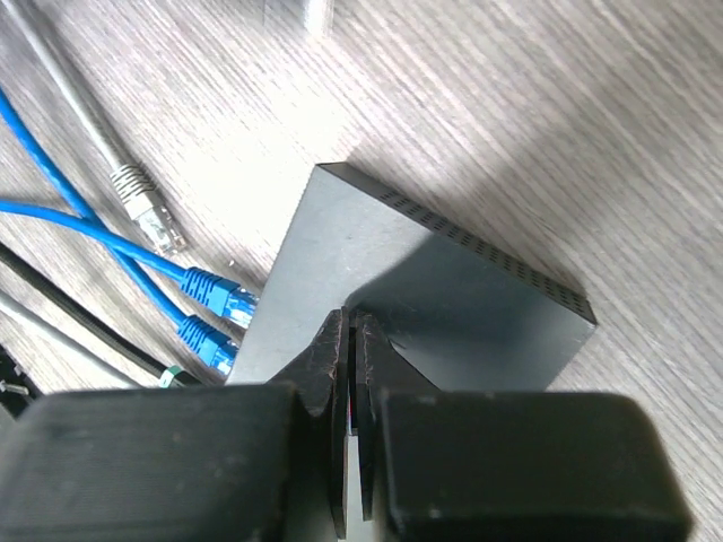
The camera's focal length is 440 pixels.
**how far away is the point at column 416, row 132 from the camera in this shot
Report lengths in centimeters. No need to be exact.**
Its depth is about 15 centimeters.

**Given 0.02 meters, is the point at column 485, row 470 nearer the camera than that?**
Nope.

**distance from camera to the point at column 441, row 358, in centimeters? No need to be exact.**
Maybe 15 centimeters.

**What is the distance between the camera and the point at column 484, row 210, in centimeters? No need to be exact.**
Somewhere near 15 centimeters.

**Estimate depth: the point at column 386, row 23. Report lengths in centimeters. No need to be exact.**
I'd estimate 15 centimeters.

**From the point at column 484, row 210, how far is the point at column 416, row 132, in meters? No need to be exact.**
They're about 0.04 meters apart.

